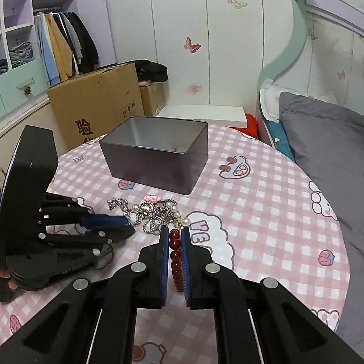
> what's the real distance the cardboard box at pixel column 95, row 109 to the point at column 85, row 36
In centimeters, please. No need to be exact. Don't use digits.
seventy-eight centimetres
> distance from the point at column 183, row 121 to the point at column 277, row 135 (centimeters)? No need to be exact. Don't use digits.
eighty-three centimetres
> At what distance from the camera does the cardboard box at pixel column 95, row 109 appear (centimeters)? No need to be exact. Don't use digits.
eighty centimetres
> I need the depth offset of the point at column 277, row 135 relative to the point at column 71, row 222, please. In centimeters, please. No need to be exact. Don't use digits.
seventy-two centimetres
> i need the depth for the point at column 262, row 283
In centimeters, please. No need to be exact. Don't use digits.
six centimetres
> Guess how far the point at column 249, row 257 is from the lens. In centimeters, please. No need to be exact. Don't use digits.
eighteen centimetres
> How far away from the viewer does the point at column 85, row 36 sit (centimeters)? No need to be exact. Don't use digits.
ninety-two centimetres
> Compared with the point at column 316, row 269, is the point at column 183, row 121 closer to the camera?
no
